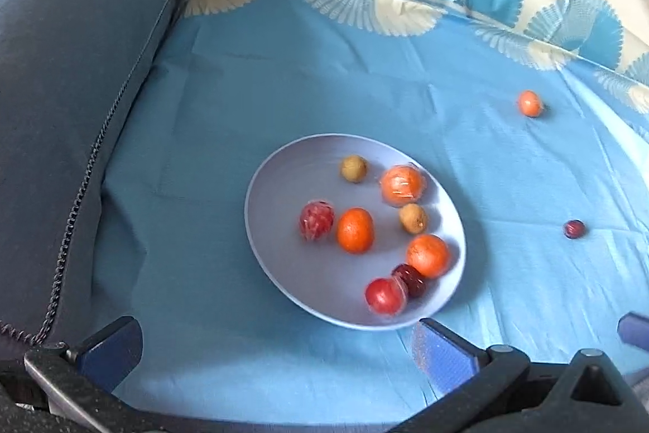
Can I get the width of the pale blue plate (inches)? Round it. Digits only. 8
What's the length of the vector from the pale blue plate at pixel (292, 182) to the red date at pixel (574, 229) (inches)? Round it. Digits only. 13
